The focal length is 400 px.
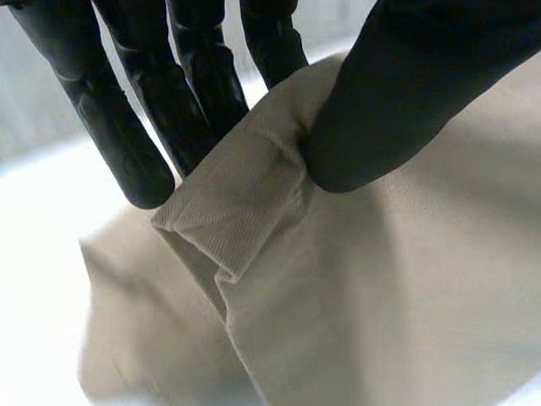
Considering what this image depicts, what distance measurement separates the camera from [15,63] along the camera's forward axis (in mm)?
632

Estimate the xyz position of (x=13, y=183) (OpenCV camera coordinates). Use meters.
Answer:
(-0.401, -0.030, 0.596)

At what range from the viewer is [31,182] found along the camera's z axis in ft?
1.902

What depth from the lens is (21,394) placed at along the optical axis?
0.271 meters

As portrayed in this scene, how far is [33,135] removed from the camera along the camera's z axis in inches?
27.23

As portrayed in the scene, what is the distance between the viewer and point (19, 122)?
0.674 meters

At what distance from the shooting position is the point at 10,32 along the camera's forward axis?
2.001 feet

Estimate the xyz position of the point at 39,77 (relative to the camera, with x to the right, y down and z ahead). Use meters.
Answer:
(-0.394, -0.215, 0.652)

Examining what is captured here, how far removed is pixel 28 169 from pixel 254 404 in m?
0.585

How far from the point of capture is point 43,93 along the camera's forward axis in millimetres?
666

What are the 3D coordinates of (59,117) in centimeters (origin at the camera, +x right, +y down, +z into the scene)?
(-37.9, -15.4, 69.2)

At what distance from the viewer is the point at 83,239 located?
1.327ft

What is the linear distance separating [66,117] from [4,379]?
52.8 cm

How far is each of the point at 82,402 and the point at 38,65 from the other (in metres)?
0.596

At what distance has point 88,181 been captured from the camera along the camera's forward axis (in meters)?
0.528

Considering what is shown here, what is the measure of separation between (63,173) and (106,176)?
0.103 m
